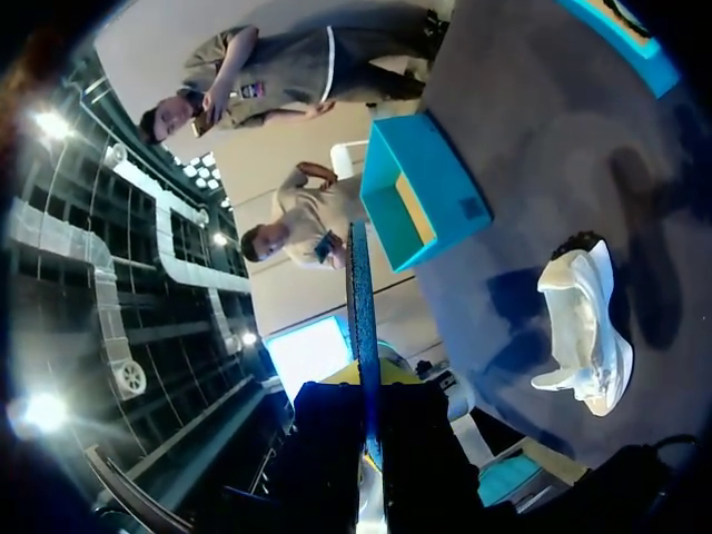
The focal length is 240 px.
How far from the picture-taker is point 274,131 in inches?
80.16

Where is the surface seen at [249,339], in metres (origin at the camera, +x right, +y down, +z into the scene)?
(-3.294, 1.789, 5.545)

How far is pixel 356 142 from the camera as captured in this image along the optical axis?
5.337 ft

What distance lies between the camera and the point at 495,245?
1.454 feet

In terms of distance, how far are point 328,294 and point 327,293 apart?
1.5cm

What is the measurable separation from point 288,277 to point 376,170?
1.708 meters

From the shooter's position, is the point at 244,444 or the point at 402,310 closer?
the point at 402,310

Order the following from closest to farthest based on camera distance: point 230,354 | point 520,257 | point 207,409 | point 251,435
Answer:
point 520,257 < point 207,409 < point 251,435 < point 230,354

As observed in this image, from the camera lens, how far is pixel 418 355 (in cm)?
221.3

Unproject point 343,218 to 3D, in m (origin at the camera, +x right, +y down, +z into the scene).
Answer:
(-0.146, -0.282, 1.172)

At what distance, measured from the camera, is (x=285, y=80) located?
695 mm

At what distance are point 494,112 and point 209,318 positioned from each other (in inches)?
245.67

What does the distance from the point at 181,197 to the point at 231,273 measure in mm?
2464

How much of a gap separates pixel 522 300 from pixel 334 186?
1057 millimetres

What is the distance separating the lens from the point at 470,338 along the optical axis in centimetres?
71.0

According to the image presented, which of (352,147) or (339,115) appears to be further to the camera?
(339,115)

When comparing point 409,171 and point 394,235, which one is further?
point 394,235

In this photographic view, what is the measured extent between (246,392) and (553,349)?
6.741m

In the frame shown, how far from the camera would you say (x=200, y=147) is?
109.3 cm

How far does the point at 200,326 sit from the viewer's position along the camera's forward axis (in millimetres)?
4278

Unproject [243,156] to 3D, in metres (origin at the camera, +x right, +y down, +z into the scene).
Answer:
(-1.384, -1.263, 2.017)

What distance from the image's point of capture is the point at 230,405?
4350 mm

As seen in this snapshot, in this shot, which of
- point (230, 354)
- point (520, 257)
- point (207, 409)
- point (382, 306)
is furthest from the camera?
point (230, 354)
